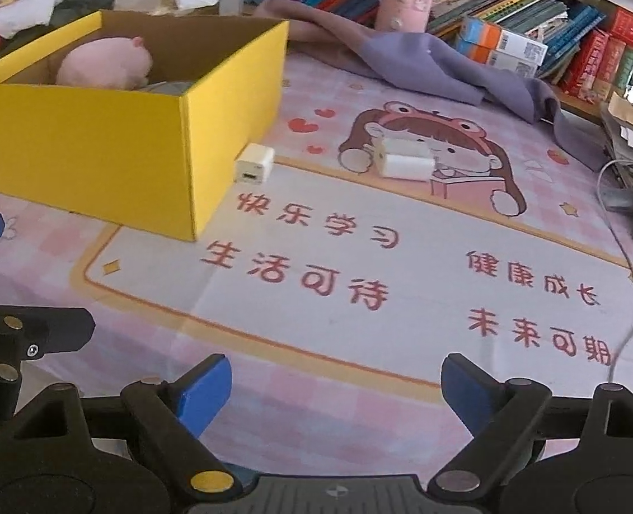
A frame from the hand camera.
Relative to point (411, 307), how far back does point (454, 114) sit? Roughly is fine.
25cm.
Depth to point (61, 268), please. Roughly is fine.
27cm.
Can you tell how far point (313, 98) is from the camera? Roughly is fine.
50cm.
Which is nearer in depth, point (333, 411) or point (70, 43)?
Point (333, 411).
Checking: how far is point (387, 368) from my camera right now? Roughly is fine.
25cm.
